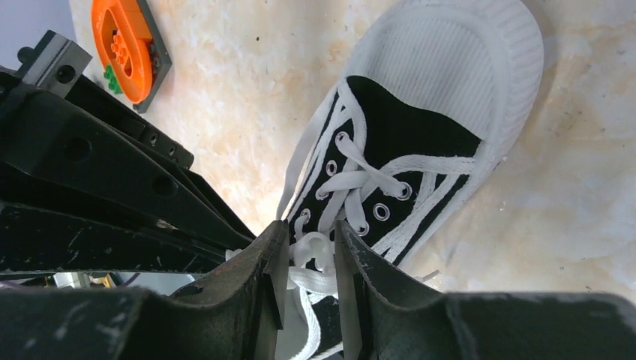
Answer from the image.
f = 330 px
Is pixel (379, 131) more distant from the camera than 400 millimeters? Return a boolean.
False
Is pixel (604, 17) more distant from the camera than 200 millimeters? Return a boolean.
False
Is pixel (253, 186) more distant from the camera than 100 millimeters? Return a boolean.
True
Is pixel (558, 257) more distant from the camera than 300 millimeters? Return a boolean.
False
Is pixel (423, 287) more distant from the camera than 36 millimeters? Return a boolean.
True
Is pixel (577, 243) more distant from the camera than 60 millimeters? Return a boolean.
True
